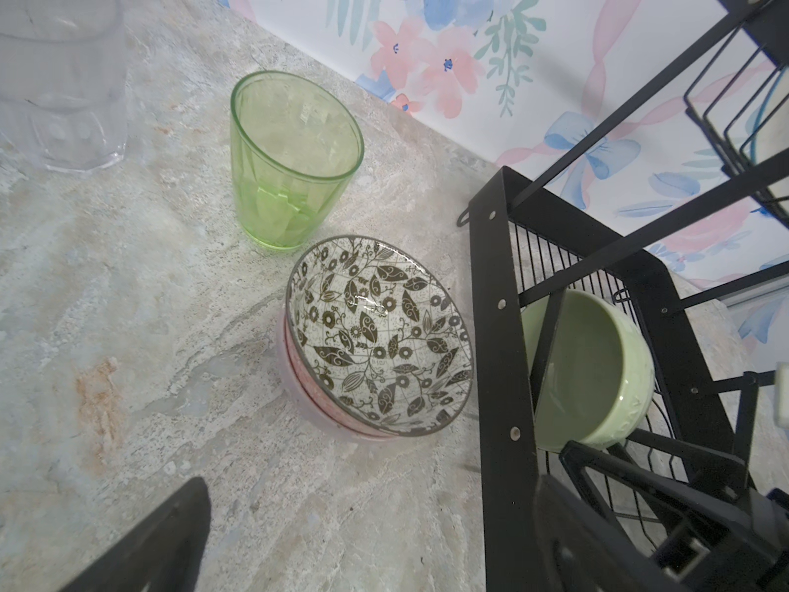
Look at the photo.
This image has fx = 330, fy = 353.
Measuring the translucent green tumbler at (306, 114)'s sideways offset from the gripper along the camera's right-to-left axis, is it positive or negative?
(1) negative
(2) positive
(2)
If a crop mistakenly cut the pale green bowl at (595, 397) out of the photo, which half was removed, right or left?
(1) right
(2) left
(1)
